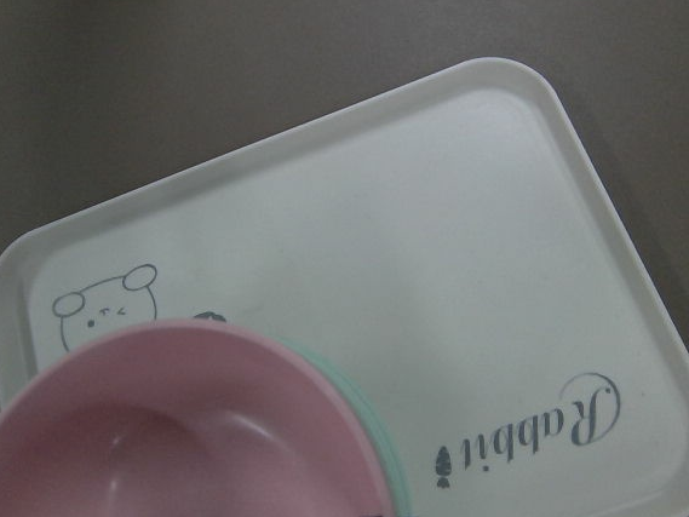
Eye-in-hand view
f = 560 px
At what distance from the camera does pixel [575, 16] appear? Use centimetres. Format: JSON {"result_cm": 28.7}
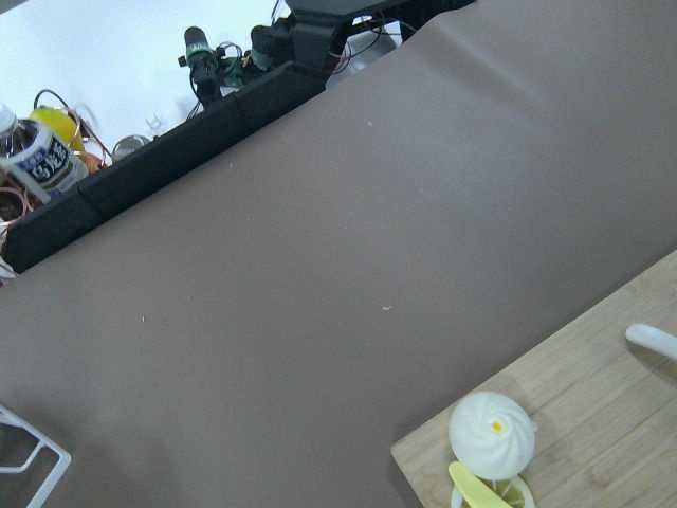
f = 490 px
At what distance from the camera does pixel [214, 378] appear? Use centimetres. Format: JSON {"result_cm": 43.4}
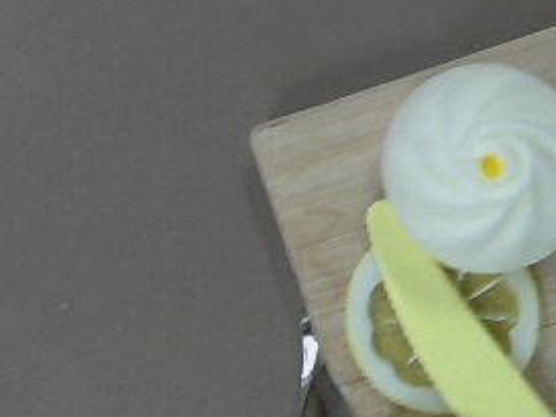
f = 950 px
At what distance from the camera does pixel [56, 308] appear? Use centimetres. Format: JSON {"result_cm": 33.1}
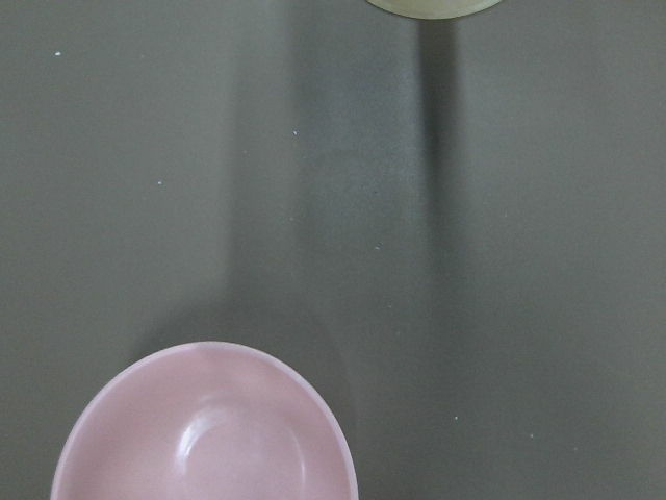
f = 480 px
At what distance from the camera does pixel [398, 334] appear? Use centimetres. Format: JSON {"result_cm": 27.2}
